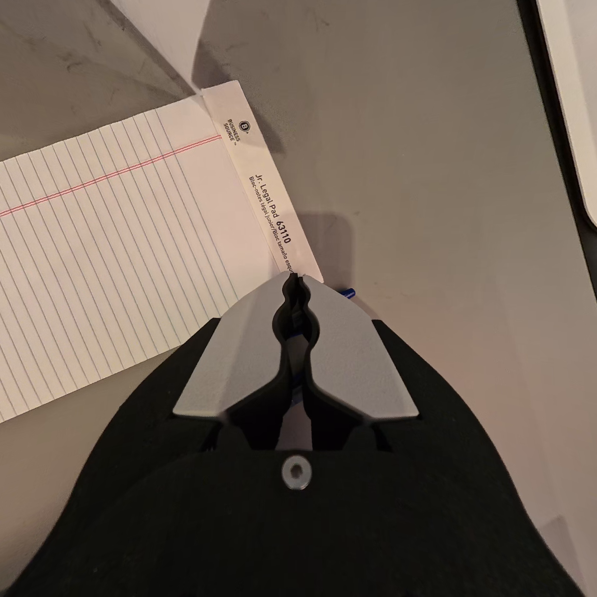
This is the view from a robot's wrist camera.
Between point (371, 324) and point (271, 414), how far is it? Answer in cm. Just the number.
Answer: 5
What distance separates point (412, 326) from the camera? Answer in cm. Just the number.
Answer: 16
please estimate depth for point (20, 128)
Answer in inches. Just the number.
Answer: 5
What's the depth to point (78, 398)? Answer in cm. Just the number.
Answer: 14
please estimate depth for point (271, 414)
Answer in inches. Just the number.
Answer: 3
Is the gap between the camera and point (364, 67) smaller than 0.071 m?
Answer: No.
